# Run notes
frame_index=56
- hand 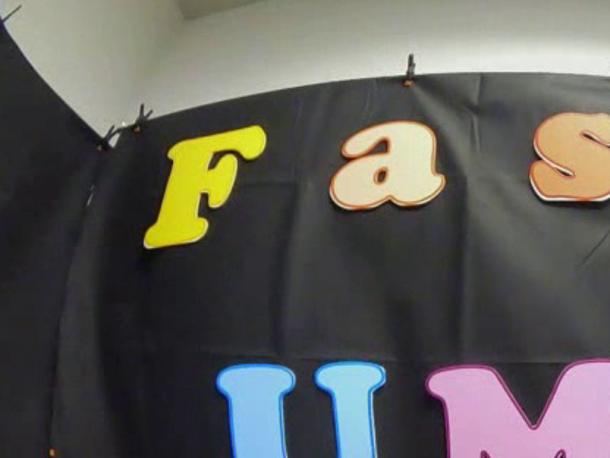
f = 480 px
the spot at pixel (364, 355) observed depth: 72.5 centimetres
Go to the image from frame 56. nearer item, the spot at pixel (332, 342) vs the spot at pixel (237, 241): the spot at pixel (332, 342)
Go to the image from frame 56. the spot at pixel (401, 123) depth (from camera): 88.0 centimetres
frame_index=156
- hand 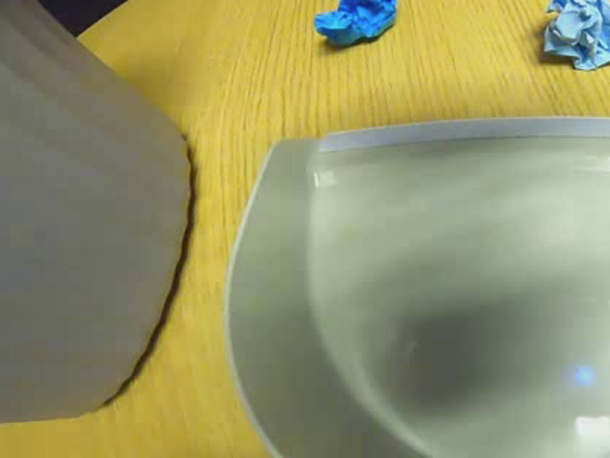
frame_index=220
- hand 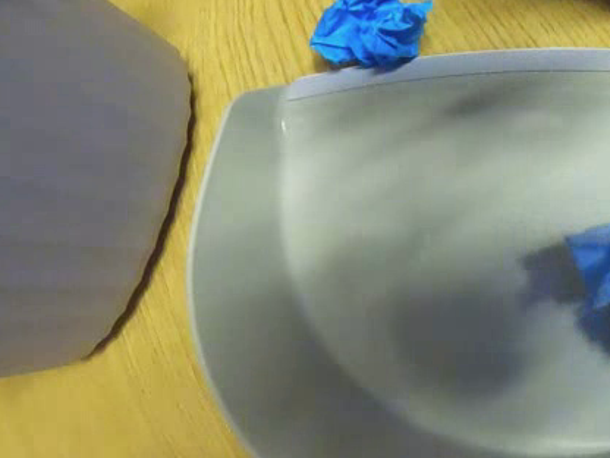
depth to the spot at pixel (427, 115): 15.4 centimetres
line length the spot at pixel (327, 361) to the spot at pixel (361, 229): 5.1 centimetres
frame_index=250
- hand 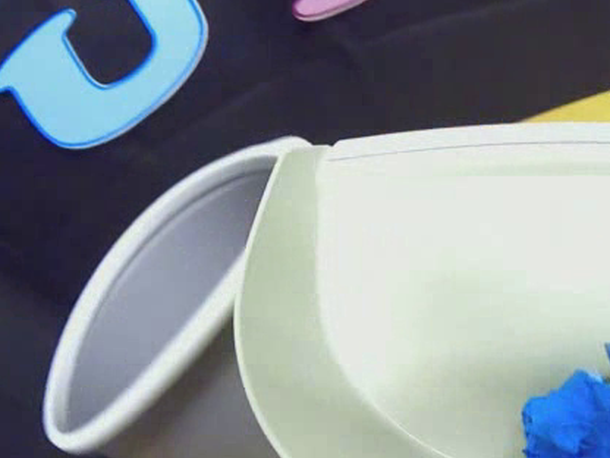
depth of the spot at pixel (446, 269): 15.5 centimetres
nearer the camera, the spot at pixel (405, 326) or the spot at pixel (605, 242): the spot at pixel (605, 242)
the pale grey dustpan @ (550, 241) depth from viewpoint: 13.9 centimetres
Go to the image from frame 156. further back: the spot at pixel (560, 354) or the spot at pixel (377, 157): the spot at pixel (377, 157)
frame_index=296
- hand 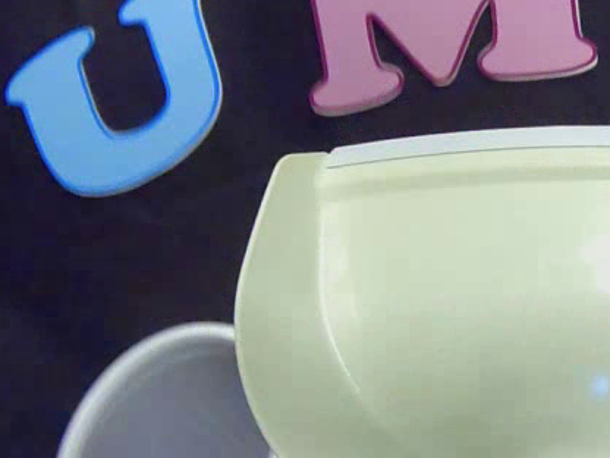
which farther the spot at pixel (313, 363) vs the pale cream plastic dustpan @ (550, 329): the spot at pixel (313, 363)
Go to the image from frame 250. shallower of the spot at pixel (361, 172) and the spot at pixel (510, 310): the spot at pixel (510, 310)
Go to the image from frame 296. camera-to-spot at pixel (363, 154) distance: 16.6 centimetres
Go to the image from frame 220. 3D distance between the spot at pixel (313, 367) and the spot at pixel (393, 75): 11.5 centimetres
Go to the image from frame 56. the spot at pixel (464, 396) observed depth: 63.5 centimetres
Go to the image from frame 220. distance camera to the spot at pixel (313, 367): 14.9 centimetres
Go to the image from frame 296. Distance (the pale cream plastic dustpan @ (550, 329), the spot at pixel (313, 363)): 7.8 centimetres
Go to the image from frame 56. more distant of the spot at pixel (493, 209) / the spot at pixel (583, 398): the spot at pixel (493, 209)
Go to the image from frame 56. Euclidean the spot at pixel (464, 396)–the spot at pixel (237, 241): 51.8 centimetres
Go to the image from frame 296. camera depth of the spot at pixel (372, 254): 15.8 centimetres
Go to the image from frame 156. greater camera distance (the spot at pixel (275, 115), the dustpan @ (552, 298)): the spot at pixel (275, 115)
